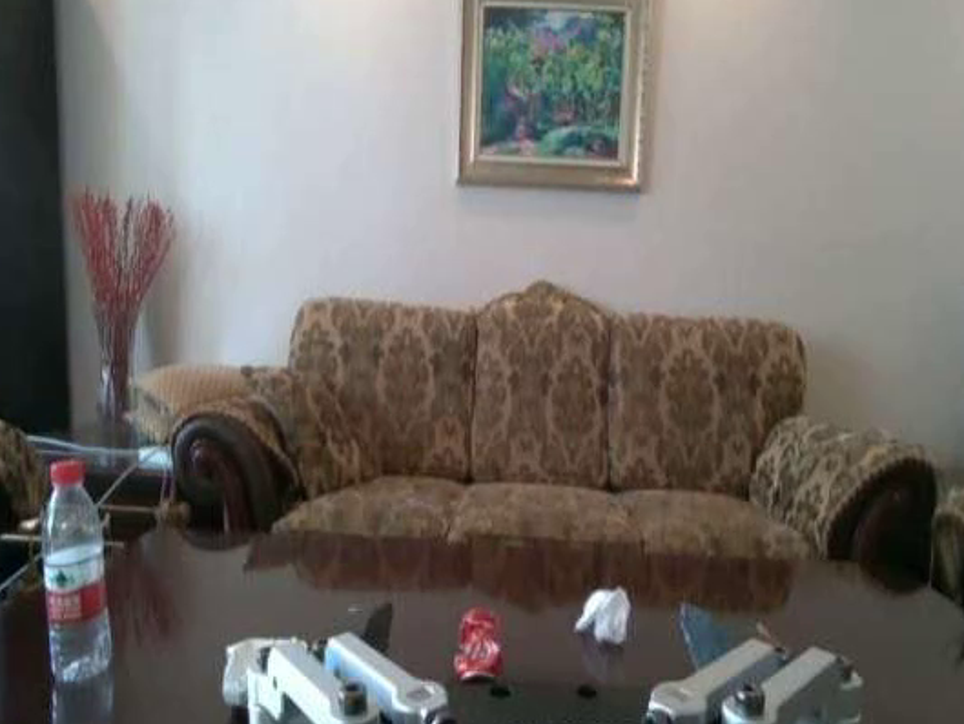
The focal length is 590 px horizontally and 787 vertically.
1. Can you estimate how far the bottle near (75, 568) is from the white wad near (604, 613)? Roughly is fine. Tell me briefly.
Estimated: 72 cm.
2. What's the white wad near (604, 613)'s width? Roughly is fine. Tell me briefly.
I'd estimate 7 cm.
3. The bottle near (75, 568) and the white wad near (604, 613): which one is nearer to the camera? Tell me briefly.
The bottle is closest.
